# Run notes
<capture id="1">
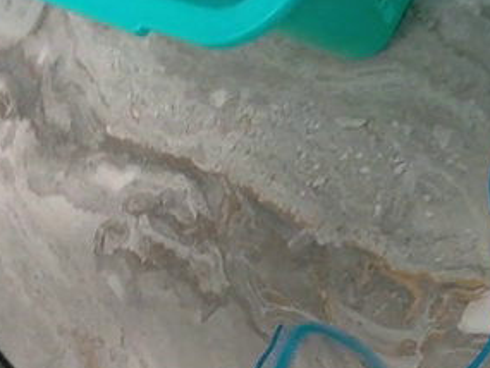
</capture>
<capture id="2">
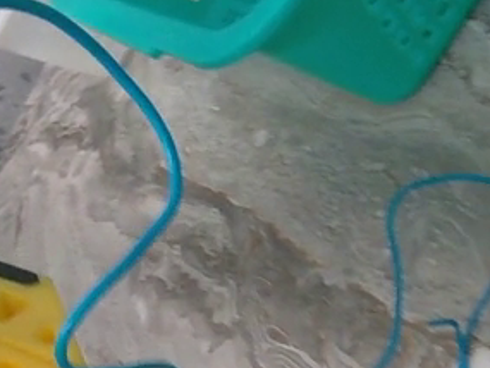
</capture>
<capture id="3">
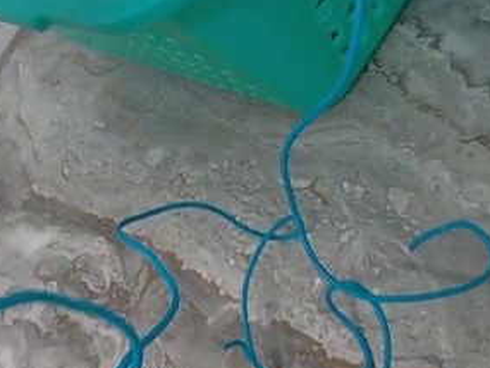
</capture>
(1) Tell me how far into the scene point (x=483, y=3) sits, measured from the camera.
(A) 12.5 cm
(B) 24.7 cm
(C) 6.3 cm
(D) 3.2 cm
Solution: (B) 24.7 cm
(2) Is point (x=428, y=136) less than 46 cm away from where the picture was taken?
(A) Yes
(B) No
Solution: (A) Yes
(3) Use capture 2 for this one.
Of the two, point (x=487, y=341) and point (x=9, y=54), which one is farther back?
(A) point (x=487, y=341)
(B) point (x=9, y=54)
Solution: (B) point (x=9, y=54)
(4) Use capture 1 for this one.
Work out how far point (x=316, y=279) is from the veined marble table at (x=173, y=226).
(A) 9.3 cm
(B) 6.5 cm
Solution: (A) 9.3 cm
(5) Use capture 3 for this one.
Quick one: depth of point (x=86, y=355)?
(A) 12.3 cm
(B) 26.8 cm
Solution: (B) 26.8 cm
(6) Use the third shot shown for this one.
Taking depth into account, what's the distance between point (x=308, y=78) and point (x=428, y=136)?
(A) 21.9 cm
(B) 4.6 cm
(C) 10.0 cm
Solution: (B) 4.6 cm
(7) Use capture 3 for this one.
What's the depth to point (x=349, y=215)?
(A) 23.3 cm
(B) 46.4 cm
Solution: (A) 23.3 cm
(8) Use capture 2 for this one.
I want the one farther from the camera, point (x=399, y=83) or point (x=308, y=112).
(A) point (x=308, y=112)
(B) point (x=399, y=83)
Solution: (A) point (x=308, y=112)
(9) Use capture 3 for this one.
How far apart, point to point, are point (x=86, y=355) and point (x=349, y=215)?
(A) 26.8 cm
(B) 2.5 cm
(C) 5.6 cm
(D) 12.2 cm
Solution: (D) 12.2 cm
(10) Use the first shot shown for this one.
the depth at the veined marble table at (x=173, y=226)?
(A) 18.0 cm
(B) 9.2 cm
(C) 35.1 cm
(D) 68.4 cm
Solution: (C) 35.1 cm
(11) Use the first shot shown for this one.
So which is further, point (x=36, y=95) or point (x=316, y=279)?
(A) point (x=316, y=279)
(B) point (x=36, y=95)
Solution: (B) point (x=36, y=95)
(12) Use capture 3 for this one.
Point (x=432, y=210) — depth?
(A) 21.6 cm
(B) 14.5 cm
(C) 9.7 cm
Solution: (A) 21.6 cm
